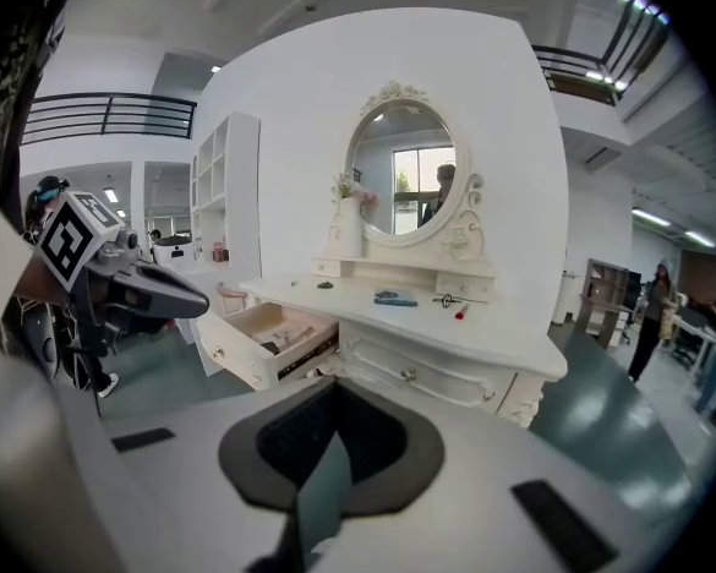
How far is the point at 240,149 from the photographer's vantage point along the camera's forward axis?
3.189ft

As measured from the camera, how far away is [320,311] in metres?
0.465

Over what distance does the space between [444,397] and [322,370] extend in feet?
1.151

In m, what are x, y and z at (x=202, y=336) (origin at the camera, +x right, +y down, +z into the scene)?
(-0.464, 0.149, 0.435)

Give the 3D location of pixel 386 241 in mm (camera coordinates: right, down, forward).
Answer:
(117, -185, 750)

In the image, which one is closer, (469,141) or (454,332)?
(454,332)

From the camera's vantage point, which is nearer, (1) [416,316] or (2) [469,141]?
(1) [416,316]

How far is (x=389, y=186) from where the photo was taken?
2.398 ft

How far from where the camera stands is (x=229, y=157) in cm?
92.5

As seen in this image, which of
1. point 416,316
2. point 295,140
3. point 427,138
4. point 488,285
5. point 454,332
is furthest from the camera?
point 295,140

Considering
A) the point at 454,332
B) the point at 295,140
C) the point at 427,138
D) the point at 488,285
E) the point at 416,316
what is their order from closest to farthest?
the point at 454,332 < the point at 416,316 < the point at 488,285 < the point at 427,138 < the point at 295,140

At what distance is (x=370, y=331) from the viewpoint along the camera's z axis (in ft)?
1.338

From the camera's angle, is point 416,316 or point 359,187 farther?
point 359,187

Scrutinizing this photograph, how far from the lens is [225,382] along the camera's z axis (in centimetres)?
101.2

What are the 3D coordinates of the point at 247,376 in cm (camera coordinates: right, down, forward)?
(-23.9, 19.9, 33.9)

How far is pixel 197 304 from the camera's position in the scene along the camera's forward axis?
16.7 centimetres

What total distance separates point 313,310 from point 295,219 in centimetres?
76.6

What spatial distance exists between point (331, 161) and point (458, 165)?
1.925 feet

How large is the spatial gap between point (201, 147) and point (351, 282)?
6.325 ft

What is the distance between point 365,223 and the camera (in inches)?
30.66

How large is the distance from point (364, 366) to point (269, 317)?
1.316 feet

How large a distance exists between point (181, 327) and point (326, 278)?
1669mm

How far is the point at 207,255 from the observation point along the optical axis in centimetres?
143.9
